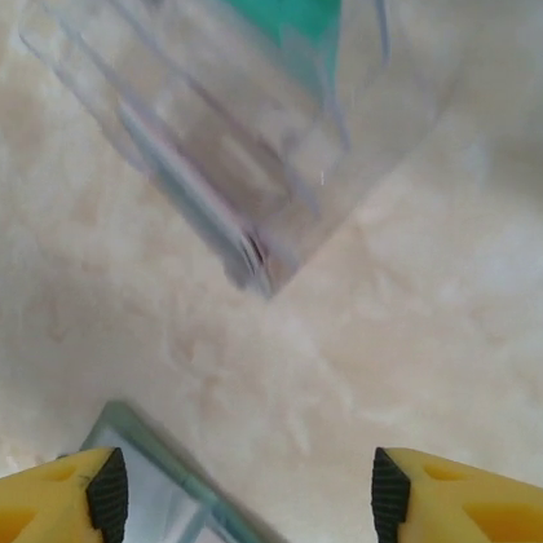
Q1. Is the teal credit card at pixel x=286, y=0 further left than the gripper is? Reply YES or NO.
A1. NO.

Q2. Please tell me if, in the camera image, the end effector must shift up or down to be aimed at the teal credit card at pixel x=286, y=0.
A2. Up.

Q3. Robot self-check: advance 200 mm in gripper direction; still short of the teal credit card at pixel x=286, y=0? Reply YES or NO.
A3. NO.

